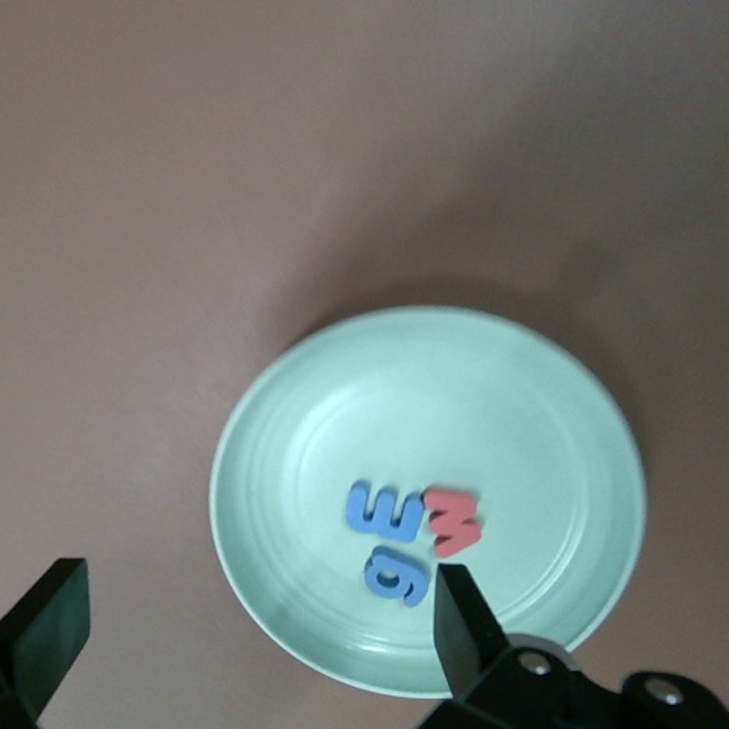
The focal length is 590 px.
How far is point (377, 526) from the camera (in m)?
0.295
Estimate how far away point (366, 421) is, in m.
0.287
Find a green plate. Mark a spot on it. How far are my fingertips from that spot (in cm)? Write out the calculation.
Where the fingertips would meet: at (264, 593), depth ≈ 16.4 cm
Green plate: at (266, 456), depth ≈ 29.3 cm
Forward = object depth − fingertip depth = 29.3 − 16.4 = 12.9 cm
Right of the fingertips ≈ -0.7 cm
Down from the fingertips ≈ -2.0 cm
Total distance = √(forward² + right² + down²) = √(12.9² + (-0.7)² + (-2.0)²) = 13.1 cm
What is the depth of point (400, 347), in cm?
26.9
